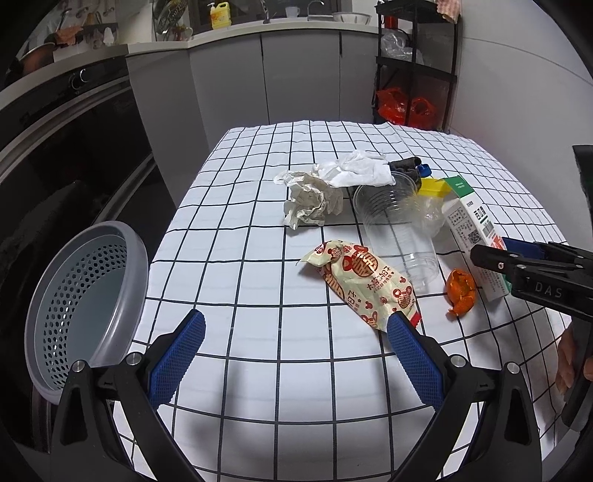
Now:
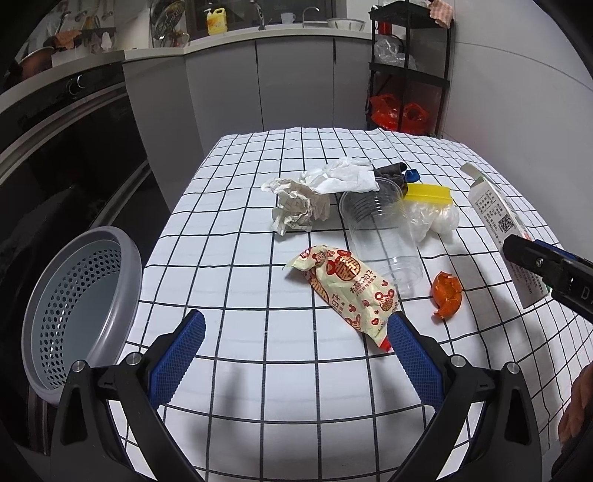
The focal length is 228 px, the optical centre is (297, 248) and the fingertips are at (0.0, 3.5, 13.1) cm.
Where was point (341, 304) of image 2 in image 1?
[357, 301]
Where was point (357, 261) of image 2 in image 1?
[374, 257]
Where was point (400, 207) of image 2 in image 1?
[414, 202]
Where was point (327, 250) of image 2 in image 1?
[344, 245]
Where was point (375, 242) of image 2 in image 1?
[390, 237]
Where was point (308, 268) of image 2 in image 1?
[323, 263]
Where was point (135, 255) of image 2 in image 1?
[141, 250]
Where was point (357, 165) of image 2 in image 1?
[371, 158]
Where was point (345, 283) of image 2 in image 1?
[362, 279]
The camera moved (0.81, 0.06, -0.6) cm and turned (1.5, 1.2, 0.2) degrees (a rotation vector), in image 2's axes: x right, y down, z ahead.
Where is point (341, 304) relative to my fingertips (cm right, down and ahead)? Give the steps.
Same point in image 1: (357, 301)
Lens distortion: too large to triangulate
Estimated depth ≈ 17.2 cm
Right of the camera ≈ 3.5 cm
Down from the camera ≈ 4.4 cm
Offset = (right, down, depth) − fingertips = (3.5, 4.4, 17.2) − (0.0, 3.5, 13.1) = (3.5, 0.9, 4.1) cm
Between the fingers? no
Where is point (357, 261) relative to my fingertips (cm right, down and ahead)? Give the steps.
Same point in image 1: (374, 257)
Lens distortion: too large to triangulate
Estimated depth ≈ 16.9 cm
Right of the camera = (x − centre x) × depth / focal length = (357 − 297) × 16.9 / 228 = 4.4 cm
Down from the camera = (y − centre y) × depth / focal length = (261 − 248) × 16.9 / 228 = 1.0 cm
Offset = (right, down, depth) − fingertips = (4.4, 1.0, 16.9) − (0.0, 3.5, 13.1) = (4.4, -2.5, 3.8) cm
Between the fingers? no
